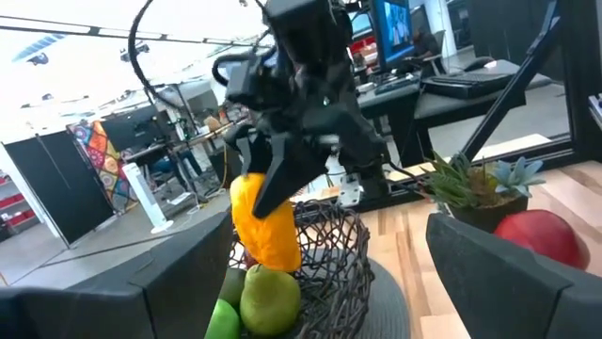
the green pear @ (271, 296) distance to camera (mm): 359
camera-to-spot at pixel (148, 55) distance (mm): 4414
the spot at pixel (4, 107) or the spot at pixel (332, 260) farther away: spot at pixel (4, 107)
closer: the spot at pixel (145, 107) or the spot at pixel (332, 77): spot at pixel (332, 77)
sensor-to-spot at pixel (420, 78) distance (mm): 1104
